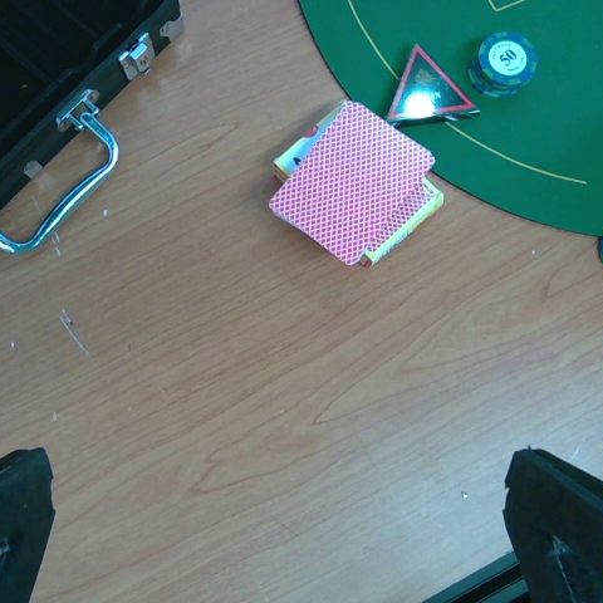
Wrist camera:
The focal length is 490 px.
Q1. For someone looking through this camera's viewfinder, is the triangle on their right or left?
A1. Right.

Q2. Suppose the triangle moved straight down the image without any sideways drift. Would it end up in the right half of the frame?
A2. Yes.

